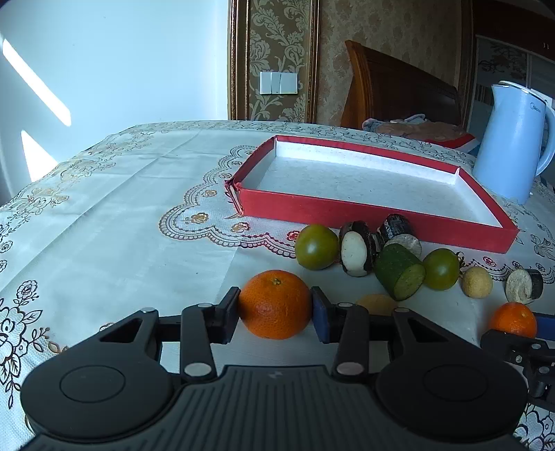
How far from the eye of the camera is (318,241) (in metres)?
0.185

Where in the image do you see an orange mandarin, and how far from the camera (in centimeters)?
[276, 298], 12.7 centimeters

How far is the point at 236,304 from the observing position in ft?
0.424

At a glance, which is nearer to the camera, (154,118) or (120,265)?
(120,265)

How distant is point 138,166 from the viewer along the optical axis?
372 millimetres

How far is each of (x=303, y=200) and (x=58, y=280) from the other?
0.767ft

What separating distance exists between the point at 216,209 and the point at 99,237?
0.129 metres

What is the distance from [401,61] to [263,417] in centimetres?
184.5

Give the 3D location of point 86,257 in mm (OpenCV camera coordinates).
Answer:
(-174, 25, 192)

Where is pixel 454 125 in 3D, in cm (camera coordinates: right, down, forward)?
(141.1, -82.9, 155.8)

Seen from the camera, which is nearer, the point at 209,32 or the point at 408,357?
the point at 408,357

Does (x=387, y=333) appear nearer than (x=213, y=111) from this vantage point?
Yes

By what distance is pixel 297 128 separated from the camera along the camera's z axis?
594 mm

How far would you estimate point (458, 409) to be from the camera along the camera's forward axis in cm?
3.8

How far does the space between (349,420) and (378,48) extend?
167.2cm

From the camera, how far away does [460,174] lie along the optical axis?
0.338m

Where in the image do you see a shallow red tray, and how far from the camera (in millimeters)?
(347, 212), 223 millimeters

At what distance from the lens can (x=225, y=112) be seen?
85.8cm

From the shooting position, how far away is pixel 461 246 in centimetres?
22.2
